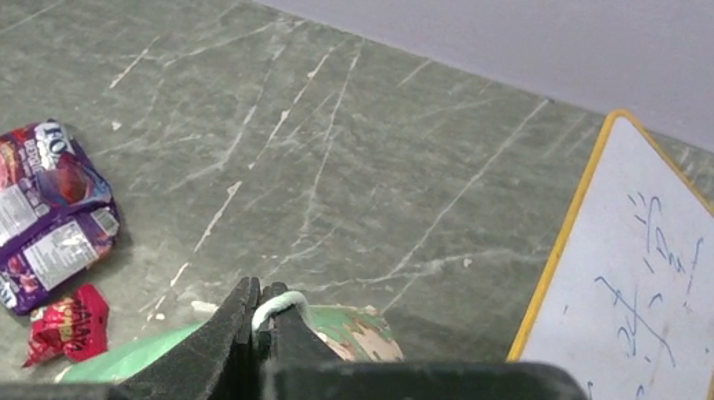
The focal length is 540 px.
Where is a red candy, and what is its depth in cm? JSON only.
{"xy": [70, 325], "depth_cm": 50.3}
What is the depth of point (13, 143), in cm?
60.3
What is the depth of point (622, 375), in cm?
41.0
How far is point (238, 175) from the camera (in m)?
0.618
